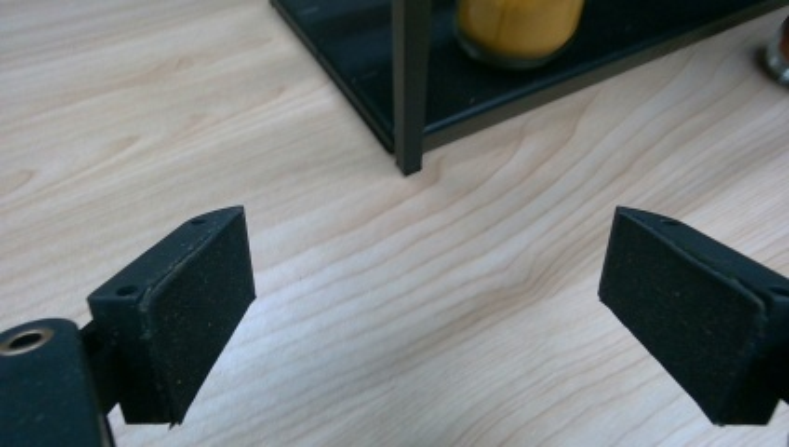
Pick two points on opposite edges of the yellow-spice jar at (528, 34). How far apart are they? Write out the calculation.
True size ~ 6.0 cm
Edge pixels: (458, 34), (574, 34)
Size in pixels = 574 - 458 = 116 px
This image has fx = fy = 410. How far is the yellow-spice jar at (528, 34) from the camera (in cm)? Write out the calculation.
Depth = focal length * true size / size in pixels = 410 * 6.0 / 116 = 21.2 cm
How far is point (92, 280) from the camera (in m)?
0.163
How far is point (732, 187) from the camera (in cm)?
18.9
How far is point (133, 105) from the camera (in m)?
0.231
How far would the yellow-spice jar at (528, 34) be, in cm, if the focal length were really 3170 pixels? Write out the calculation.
Depth = focal length * true size / size in pixels = 3170 * 6.0 / 116 = 164.0 cm
